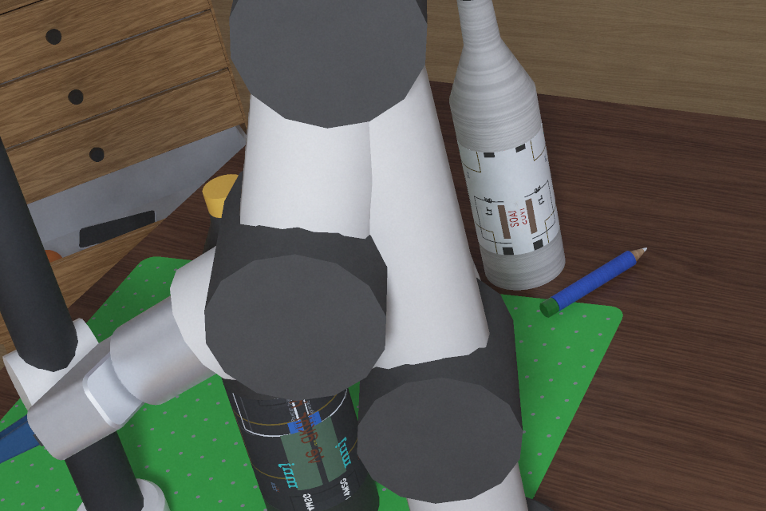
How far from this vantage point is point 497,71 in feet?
4.288

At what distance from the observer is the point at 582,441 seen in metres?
1.239

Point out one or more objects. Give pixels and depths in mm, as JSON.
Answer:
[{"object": "marker", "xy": [590, 282], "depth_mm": 1385}]

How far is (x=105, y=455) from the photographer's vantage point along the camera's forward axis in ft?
3.876

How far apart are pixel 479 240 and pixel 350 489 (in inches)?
12.76

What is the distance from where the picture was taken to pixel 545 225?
1389 mm

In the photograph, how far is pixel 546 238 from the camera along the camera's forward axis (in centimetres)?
139.6

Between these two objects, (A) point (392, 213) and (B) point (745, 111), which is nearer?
(A) point (392, 213)

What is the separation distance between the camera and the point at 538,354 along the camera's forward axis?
1338 millimetres

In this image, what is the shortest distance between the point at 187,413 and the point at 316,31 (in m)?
0.634

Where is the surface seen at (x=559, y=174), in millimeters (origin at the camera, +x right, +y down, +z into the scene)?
(178, -82, 1562)

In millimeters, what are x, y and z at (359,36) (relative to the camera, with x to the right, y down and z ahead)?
(-12, -115, 811)

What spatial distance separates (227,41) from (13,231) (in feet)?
9.279

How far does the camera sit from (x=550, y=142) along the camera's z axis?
1616 millimetres

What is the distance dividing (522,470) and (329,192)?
0.436m

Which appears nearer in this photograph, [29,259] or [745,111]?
[29,259]

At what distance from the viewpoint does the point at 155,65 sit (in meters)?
2.821
